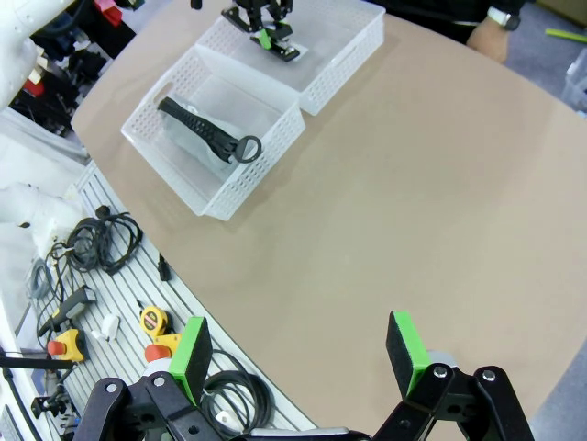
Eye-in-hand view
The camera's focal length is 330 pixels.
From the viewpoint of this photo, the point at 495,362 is 333 mm away.
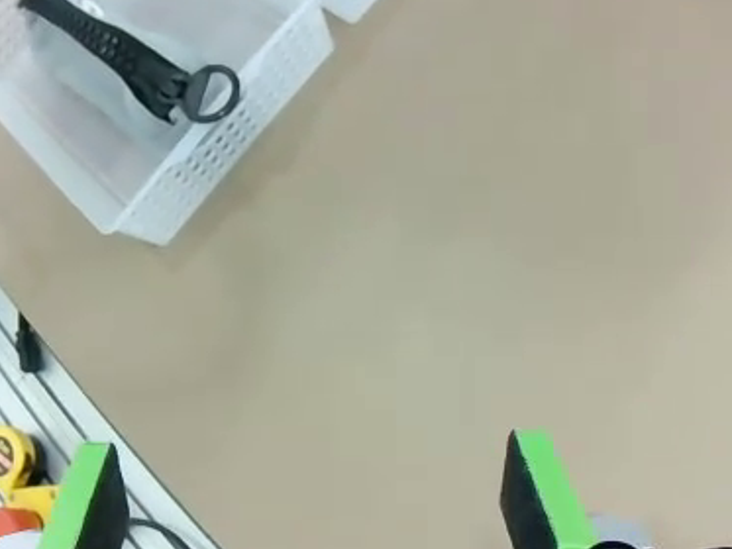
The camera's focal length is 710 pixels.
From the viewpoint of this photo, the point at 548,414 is 407 mm away.
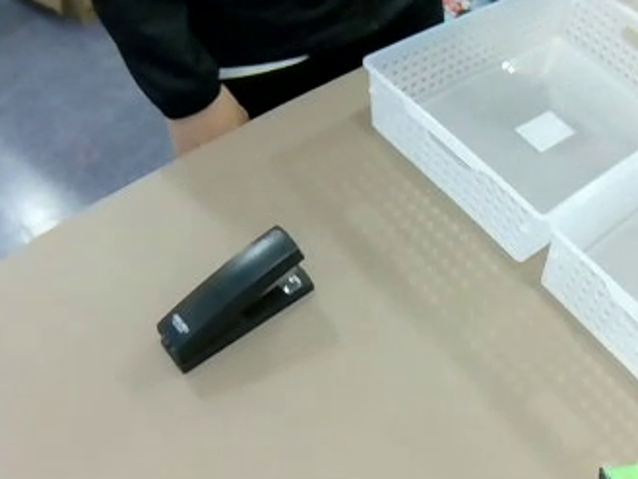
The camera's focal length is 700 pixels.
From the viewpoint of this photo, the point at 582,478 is 446 mm away.
